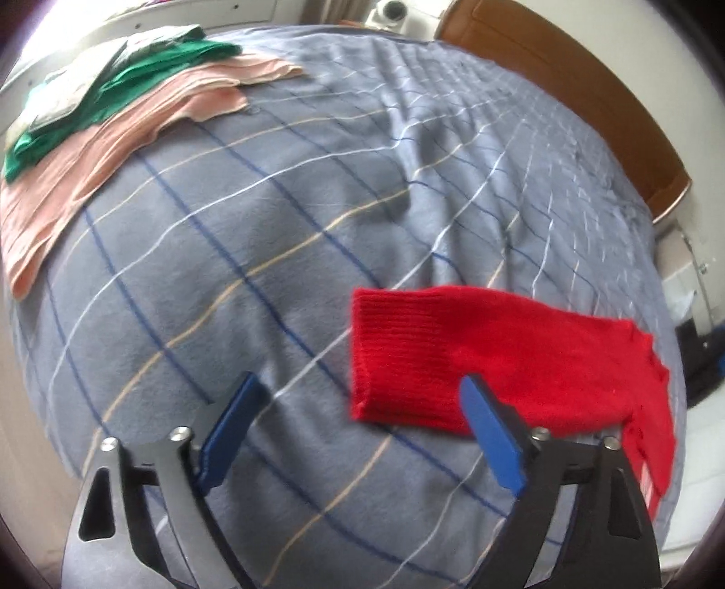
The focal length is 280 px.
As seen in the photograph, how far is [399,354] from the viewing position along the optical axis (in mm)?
118

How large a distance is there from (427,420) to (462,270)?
0.290ft

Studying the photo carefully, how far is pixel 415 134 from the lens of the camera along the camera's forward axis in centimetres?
21.2

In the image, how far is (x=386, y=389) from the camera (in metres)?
0.109

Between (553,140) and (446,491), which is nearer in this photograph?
(446,491)

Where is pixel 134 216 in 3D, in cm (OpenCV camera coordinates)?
(-11.2, -4.1, 10.1)

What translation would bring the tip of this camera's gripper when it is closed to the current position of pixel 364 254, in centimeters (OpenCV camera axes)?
(0.2, -5.7, 0.5)

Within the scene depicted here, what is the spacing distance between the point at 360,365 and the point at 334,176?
0.358 ft

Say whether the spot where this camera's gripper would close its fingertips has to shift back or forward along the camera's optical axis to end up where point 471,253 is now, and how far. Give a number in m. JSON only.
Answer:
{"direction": "forward", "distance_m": 0.037}

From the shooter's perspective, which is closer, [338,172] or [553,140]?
[338,172]

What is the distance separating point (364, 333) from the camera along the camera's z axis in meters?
0.118

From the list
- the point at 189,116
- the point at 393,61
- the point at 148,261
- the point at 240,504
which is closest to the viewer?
the point at 240,504

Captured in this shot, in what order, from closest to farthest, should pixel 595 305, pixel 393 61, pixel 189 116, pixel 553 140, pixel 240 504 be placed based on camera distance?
pixel 240 504 < pixel 189 116 < pixel 595 305 < pixel 393 61 < pixel 553 140

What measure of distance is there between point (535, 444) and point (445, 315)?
8.3 cm

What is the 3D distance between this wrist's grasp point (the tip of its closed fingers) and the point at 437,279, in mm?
64

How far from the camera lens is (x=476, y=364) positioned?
133 millimetres

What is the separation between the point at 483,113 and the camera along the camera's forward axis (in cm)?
38.0

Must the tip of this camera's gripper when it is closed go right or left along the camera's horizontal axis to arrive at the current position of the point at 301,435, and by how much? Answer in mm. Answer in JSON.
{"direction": "left", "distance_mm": 21}

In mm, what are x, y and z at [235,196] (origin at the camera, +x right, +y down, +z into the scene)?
(-63, -52, 125)

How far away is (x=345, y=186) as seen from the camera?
15.3cm

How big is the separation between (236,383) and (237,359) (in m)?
0.012

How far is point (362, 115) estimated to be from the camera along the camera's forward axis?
212 millimetres

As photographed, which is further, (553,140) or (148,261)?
(553,140)

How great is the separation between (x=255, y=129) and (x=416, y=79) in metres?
0.319

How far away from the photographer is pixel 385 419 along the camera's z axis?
105 mm

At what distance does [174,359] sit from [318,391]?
0.188ft

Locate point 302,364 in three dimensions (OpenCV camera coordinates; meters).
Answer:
(-0.022, 0.025, 0.104)
